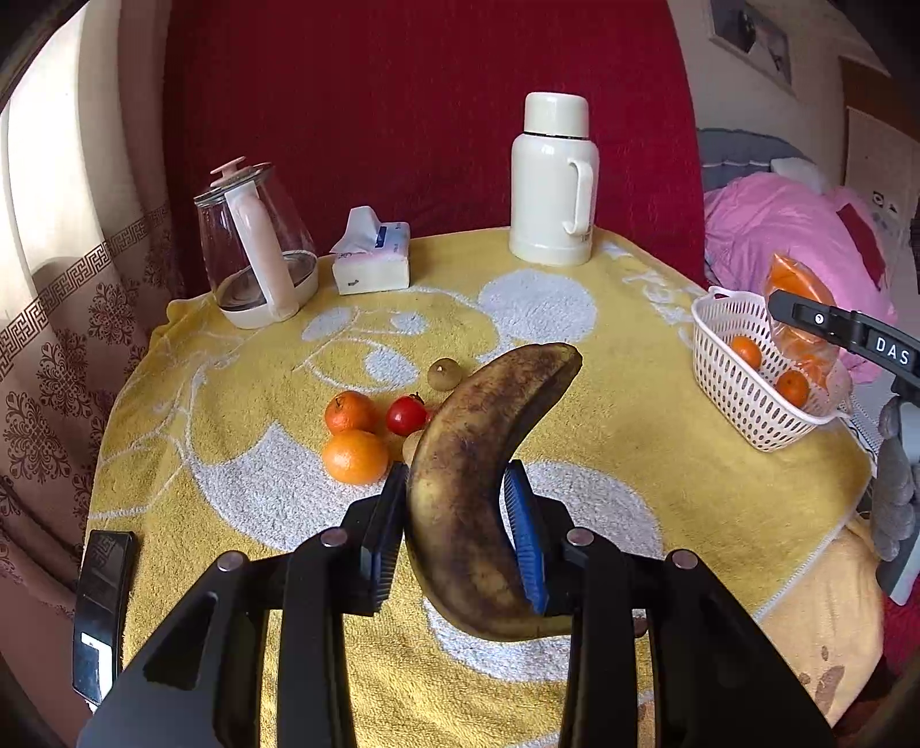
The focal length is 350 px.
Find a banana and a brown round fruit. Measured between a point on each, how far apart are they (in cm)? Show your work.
Banana: at (461, 554), depth ≈ 8.5 cm
Brown round fruit: at (445, 372), depth ≈ 27.9 cm
Offset across the image ≈ 5.2 cm
Depth offset = 27.9 - 8.5 = 19.4 cm
Total distance = √(offset across the image² + depth offset²) = √(5.2² + 19.4²) = 20.1 cm
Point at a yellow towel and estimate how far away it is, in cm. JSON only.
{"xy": [215, 437], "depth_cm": 25.5}
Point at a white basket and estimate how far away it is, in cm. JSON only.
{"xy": [746, 396], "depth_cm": 19.6}
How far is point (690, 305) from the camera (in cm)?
36.9
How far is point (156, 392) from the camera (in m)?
0.299
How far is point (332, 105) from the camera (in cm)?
67.2
